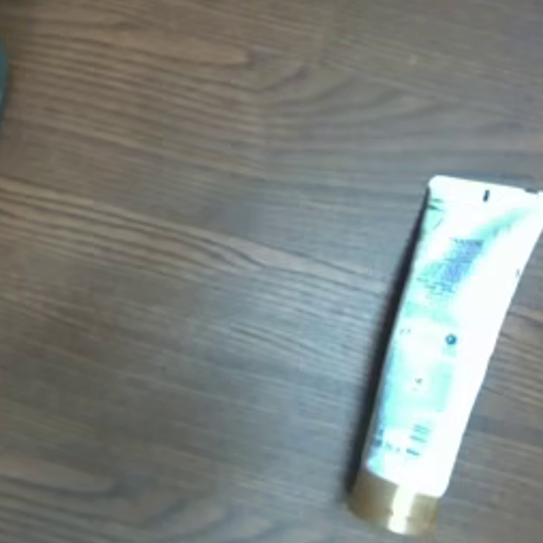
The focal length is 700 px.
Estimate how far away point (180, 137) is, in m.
0.45
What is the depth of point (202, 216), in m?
0.45
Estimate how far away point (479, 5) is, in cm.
47.0
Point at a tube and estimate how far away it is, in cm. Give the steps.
Pixel: (484, 219)
Endpoints: (369, 520), (495, 186)
Size in the image = √((495 − 369)² + (520 − 186)²) = 357 px
True size ≈ 21.5 cm
Depth = focal length × true size / size in the image = 700 × 21.5 / 357 = 42.2 cm
